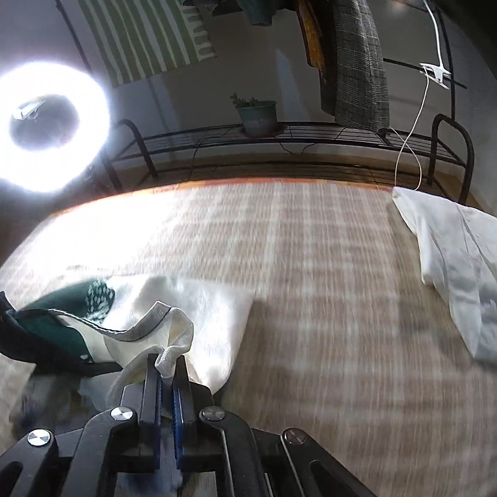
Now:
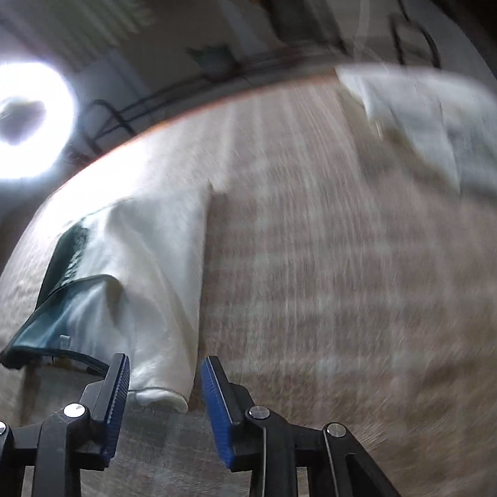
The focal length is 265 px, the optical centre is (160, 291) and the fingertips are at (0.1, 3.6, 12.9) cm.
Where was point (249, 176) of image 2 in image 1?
[293, 300]
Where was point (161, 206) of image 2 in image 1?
[202, 303]
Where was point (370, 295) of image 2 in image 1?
[374, 460]
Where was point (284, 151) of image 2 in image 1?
[332, 276]
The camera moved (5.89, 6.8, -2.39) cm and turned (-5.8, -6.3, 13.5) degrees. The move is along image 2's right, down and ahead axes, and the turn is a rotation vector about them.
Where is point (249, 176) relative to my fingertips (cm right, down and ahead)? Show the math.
Match in image 1: (293, 300)
Lens distortion: large, but it mostly cancels out here
Corrected for the turn = (293, 300) rotated by (5.8, 6.3, -13.5) degrees = (328, 236)
Shift in x = 328 - 249 = 79 px
Pixels from centre = 328 - 160 = 168 px
Depth = (focal length * move right - pixels from centre * move ahead) / shift = (265 * 5.89 - 168 * (-2.39)) / 79 = (1560.85 - (-401.52)) / 79 = 1962.37 / 79 = 24.8 cm
Right of the camera ≈ 9.3 cm
Down from the camera ≈ -12.0 cm
Offset = (right, down, depth) - fingertips = (9.3, -12.0, 24.8) - (0.1, 3.6, 12.9) = (9.2, -15.6, 11.9) cm
Would the fingertips close on that exact spot? no
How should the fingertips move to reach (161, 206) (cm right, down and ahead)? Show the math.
Match in image 1: (202, 303)
Lens distortion: small
Corrected for the turn = (202, 303) rotated by (5.8, 6.3, -13.5) degrees = (231, 262)
Shift in x = 231 - 161 = 70 px
Pixels from centre = 231 - 160 = 71 px
Depth = (focal length * move right - pixels from centre * move ahead) / shift = (265 * 5.89 - 71 * (-2.39)) / 70 = (1560.85 - (-169.69)) / 70 = 1730.54 / 70 = 24.7 cm
Right of the camera ≈ 0.1 cm
Down from the camera ≈ -8.2 cm
Offset = (right, down, depth) - fingertips = (0.1, -8.2, 24.7) - (0.1, 3.6, 12.9) = (0.0, -11.8, 11.8) cm
Would the fingertips close on that exact spot? no
